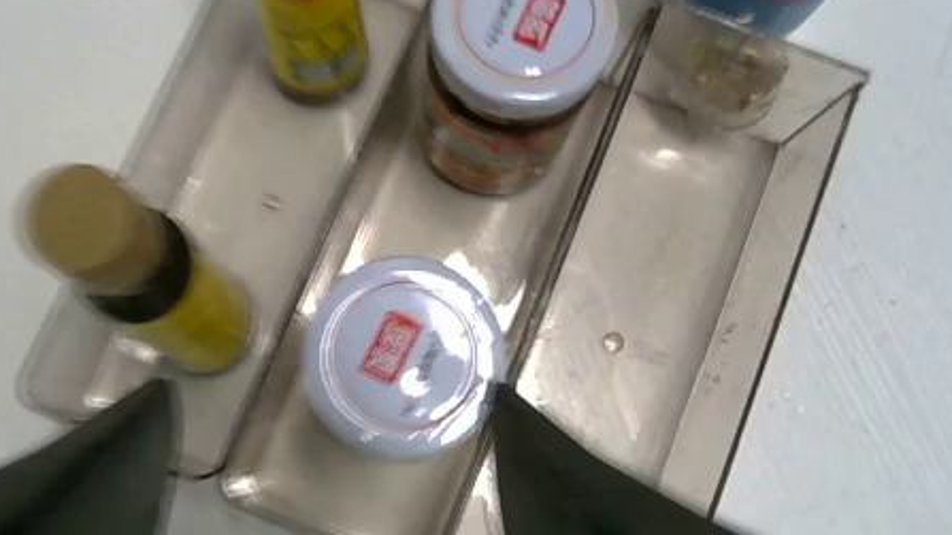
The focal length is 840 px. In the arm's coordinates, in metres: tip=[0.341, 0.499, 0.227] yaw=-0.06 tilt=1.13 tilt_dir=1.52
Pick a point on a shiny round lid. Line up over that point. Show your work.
Shiny round lid: pixel (403, 350)
Going straight down, the gripper lands at: (348, 448)
Offset right in the picture ≈ 0.016 m
Offset up in the picture ≈ 0.029 m
Picture right, in the arm's axes = (cos(yaw), sin(yaw)) = (cos(-0.06), sin(-0.06)) = (0.998, -0.060)
Picture up, in the arm's axes = (-sin(yaw), cos(yaw)) = (0.060, 0.998)
Move = offset right × picture right + offset up × picture up = 0.016 × (0.998, -0.060) + 0.029 × (0.060, 0.998) = (0.018, 0.028) m
Target = tip + move = (0.341, 0.499) + (0.018, 0.028) = (0.359, 0.527) m
Distance to move = √(0.018² + 0.028²) = 0.033 m
Lined up already (within 0.02 m)? 0.033 ≥ 0.02, so no
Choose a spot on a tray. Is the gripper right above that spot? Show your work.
Tray: pixel (659, 318)
Going straight down, the gripper lands at: (348, 448)
Offset right in the picture ≈ 0.126 m
Offset up in the picture ≈ 0.062 m
Picture right, in the arm's axes = (cos(yaw), sin(yaw)) = (cos(-0.06), sin(-0.06)) = (0.998, -0.060)
Picture up, in the arm's axes = (-sin(yaw), cos(yaw)) = (0.060, 0.998)
Move = offset right × picture right + offset up × picture up = 0.126 × (0.998, -0.060) + 0.062 × (0.060, 0.998) = (0.129, 0.054) m
Target = tip + move = (0.341, 0.499) + (0.129, 0.054) = (0.470, 0.553) m
Distance to move = √(0.129² + 0.054²) = 0.140 m
Lined up (within 0.02 m)? 0.140 ≥ 0.02, so no
